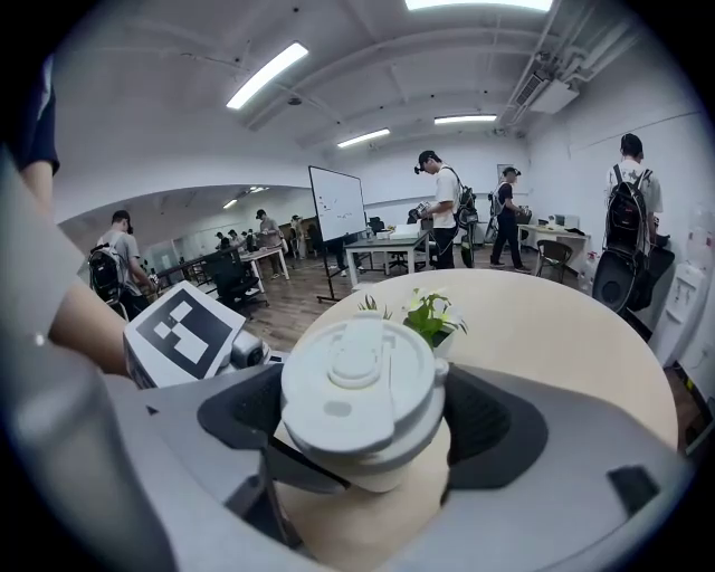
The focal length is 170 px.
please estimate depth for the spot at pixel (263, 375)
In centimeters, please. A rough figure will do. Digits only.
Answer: 7
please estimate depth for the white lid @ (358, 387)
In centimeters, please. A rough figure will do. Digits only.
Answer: 7
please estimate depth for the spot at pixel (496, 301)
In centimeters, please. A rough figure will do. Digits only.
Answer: 45
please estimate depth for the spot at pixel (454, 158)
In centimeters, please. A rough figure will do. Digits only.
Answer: 336
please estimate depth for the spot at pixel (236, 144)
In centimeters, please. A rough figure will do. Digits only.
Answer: 226
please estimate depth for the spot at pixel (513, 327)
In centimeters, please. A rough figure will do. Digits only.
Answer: 33
